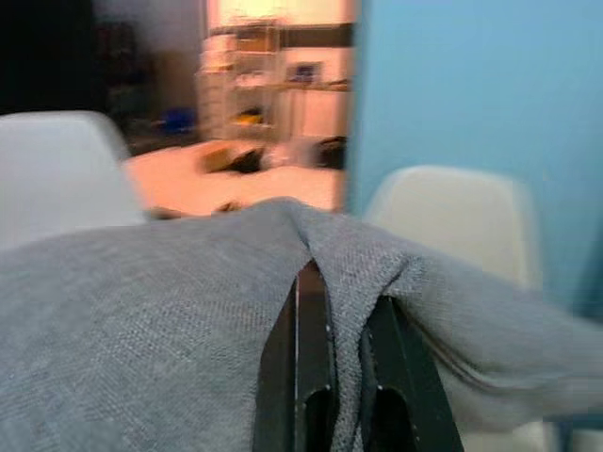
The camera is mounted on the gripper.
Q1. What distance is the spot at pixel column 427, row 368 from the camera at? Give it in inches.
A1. Estimated at 3 in.

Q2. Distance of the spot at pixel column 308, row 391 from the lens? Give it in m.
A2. Estimated at 0.07 m.

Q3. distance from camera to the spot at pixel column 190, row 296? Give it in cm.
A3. It's about 10 cm away.

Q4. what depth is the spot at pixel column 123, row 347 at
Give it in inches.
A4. Estimated at 4 in.

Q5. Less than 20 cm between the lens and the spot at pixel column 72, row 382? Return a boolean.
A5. True

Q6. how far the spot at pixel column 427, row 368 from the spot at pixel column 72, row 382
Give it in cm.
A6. It comes to 8 cm.

